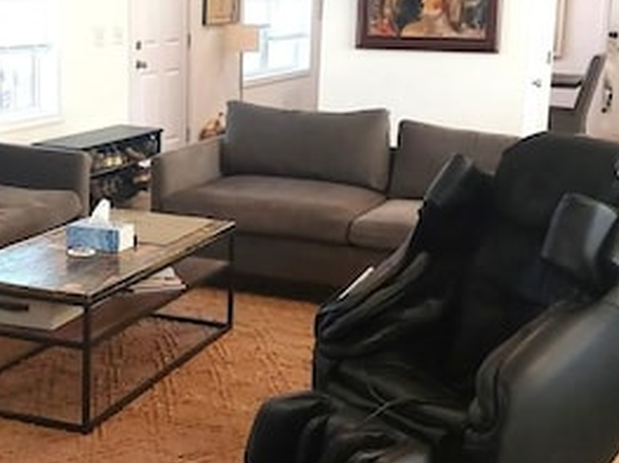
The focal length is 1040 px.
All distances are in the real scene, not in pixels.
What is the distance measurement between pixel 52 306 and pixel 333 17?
3740 mm

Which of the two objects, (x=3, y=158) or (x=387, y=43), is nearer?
(x=3, y=158)

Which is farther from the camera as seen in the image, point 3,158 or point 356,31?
point 356,31

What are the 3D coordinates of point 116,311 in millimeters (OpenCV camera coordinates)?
(-676, 278, 3656)

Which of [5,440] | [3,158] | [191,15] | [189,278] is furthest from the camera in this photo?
[191,15]

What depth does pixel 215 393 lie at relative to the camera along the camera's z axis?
3.71m

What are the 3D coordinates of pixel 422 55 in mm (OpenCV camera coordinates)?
(704, -1103, 6489)

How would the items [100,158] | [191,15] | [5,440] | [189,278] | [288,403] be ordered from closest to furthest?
[288,403] < [5,440] < [189,278] < [100,158] < [191,15]

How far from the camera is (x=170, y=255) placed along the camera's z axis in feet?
12.3

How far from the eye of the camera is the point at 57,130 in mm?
6255

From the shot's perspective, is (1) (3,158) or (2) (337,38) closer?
(1) (3,158)

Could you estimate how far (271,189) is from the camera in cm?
494

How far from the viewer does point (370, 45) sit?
657cm

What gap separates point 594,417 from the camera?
2.60 metres

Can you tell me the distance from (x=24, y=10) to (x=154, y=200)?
1773mm

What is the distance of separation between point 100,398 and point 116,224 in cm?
65

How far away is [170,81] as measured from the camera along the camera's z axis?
7576 mm

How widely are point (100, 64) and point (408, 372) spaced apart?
14.0 ft

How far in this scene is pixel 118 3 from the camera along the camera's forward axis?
6.70 metres

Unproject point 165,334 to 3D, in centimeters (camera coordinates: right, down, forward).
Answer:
(-59, 42, 430)

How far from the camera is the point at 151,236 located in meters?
3.96

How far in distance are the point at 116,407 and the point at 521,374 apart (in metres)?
1.57

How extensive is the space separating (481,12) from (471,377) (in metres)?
3.77
